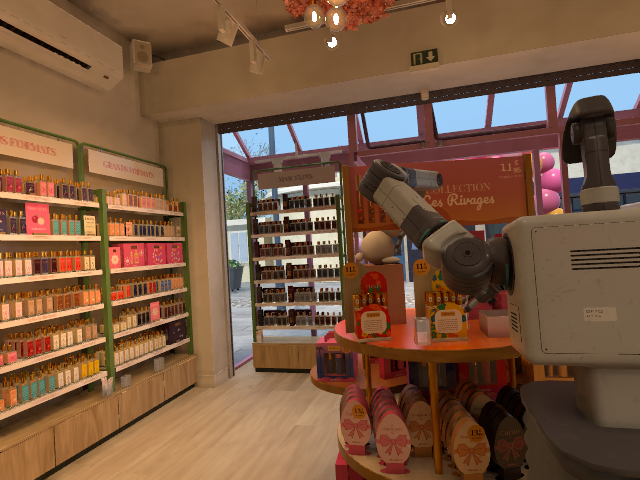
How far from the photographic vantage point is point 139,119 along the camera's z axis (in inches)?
154.61

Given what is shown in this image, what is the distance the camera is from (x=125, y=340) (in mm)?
3372

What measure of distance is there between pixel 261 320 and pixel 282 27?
9.815ft

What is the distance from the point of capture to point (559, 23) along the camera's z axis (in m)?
2.964

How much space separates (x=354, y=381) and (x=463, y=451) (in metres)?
0.909

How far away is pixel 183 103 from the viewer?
12.508 ft

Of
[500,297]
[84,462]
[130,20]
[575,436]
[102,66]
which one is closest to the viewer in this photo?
[575,436]

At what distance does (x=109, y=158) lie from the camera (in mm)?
3407

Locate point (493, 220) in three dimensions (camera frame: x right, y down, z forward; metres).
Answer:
(0.680, -0.076, 1.566)

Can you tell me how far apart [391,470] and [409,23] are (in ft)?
10.554

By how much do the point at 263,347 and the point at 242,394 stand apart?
2.208 ft

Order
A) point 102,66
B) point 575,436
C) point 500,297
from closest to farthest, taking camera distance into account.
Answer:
point 575,436
point 500,297
point 102,66

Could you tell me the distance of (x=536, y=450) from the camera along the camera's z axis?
816 millimetres

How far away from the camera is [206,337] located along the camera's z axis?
158.72 inches

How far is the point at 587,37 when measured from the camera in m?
2.915

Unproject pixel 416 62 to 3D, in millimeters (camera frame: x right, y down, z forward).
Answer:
(776, -1428, 3215)

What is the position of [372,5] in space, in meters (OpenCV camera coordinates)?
(0.296, -1.321, 2.252)

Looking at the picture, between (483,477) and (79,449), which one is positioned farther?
(79,449)

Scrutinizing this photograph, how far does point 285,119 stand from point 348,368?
2.827 meters

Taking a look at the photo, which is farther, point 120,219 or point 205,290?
point 205,290

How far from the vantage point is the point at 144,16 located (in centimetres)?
347.0

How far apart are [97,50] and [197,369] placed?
9.831ft
